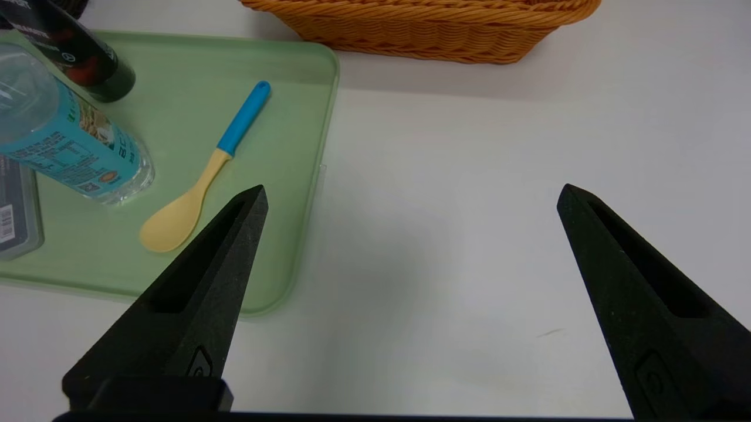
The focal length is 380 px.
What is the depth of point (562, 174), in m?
0.324
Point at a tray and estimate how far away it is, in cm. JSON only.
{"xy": [199, 72], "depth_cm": 38.9}
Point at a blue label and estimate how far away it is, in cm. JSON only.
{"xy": [79, 150], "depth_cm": 27.4}
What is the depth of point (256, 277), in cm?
30.9
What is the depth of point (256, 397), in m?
0.279
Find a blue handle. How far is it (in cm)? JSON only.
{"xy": [246, 115], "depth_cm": 34.5}
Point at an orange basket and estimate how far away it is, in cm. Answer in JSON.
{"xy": [467, 31], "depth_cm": 31.9}
